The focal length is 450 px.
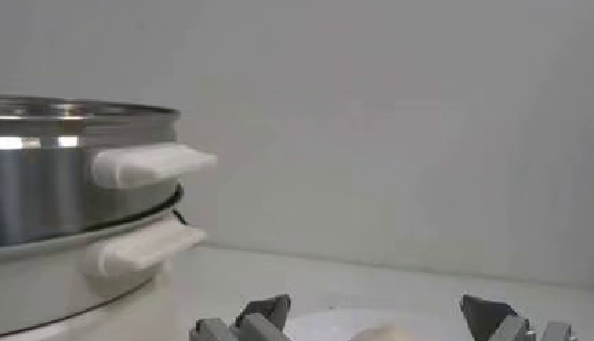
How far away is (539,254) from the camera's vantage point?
57.4cm

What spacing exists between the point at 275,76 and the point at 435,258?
0.344 metres

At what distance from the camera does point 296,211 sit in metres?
0.674

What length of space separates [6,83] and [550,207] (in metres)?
0.857

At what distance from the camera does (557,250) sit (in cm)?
56.6

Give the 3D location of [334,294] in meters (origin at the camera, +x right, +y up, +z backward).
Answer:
(0.049, -0.158, -0.564)

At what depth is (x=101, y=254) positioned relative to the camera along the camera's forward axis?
30.3cm

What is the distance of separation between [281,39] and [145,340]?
1.428 feet

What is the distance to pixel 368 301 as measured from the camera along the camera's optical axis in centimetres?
54.0

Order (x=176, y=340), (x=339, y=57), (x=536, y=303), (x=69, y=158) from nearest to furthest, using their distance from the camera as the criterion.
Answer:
(x=69, y=158)
(x=176, y=340)
(x=536, y=303)
(x=339, y=57)

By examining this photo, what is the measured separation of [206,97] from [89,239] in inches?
16.51

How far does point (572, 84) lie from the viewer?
1.747 ft

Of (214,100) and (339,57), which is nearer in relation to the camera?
(339,57)

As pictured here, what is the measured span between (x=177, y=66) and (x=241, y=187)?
0.653 feet

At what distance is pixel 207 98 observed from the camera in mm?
695

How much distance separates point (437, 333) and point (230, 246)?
14.39 inches

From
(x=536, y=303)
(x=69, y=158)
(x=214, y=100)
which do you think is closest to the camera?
(x=69, y=158)

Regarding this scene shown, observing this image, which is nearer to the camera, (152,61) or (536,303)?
(536,303)

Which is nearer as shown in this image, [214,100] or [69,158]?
[69,158]

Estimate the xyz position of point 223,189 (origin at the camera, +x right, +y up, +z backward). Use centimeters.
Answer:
(-10.9, -3.0, -70.6)

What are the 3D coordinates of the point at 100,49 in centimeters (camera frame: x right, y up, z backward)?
(-29.5, 18.3, -74.0)

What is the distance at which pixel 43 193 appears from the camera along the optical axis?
0.936 ft

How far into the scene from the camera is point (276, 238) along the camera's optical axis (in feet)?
2.265
